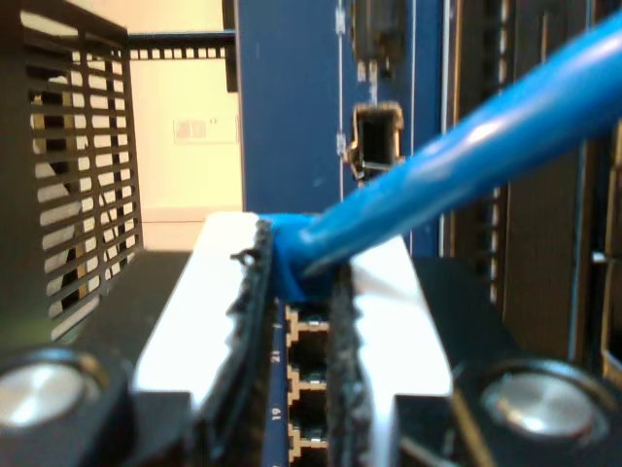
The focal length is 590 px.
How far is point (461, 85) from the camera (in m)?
0.122
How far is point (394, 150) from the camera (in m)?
0.133
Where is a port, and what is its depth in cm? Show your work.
Pixel: (374, 150)
Opposite edges: (352, 142), (401, 143)
Size in the image = sqrt((401 - 352)^2 + (143 - 142)^2) = 49 px
Physical size ≈ 1.1 cm
Distance from the camera = focal length * physical size / size in the image = 590 * 1.1 / 49 = 13.2 cm
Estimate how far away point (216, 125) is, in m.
2.698
